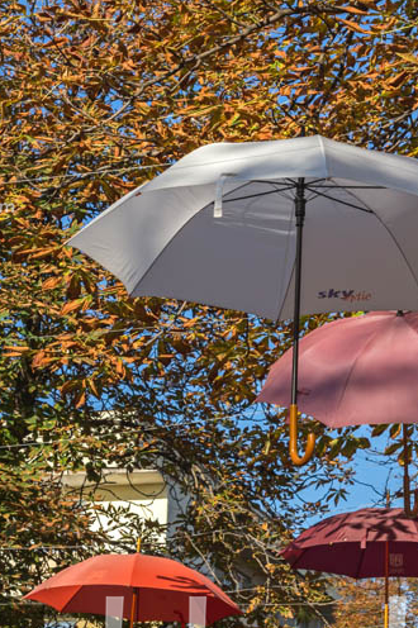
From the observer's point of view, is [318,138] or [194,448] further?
[194,448]

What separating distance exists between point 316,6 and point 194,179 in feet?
13.0

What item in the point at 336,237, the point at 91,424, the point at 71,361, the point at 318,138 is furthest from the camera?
the point at 91,424

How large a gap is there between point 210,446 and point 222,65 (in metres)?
6.50

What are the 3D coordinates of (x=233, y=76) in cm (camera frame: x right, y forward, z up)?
(19, 1006, 178)

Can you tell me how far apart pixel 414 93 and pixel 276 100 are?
1.20 m

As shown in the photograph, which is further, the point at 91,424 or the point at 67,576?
the point at 91,424

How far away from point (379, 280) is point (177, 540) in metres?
9.73

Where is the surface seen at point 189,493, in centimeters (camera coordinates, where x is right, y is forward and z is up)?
(-24, 1641, -223)

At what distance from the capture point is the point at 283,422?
10264 millimetres

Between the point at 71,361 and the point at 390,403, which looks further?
the point at 71,361

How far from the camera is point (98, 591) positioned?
11.6m

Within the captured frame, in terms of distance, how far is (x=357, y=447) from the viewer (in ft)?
30.4

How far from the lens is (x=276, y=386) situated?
783 centimetres

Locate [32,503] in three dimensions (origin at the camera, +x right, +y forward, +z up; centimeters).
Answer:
(-196, 1464, -210)

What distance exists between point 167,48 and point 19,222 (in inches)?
82.3

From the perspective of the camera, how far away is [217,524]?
52.3 ft

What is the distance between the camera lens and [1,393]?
15017 mm

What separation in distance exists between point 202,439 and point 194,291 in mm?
8518

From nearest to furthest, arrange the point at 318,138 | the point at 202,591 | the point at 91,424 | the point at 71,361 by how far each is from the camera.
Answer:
the point at 318,138, the point at 202,591, the point at 71,361, the point at 91,424

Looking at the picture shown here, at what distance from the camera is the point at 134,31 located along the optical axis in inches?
420

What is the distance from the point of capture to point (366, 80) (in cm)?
927

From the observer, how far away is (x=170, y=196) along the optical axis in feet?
22.3
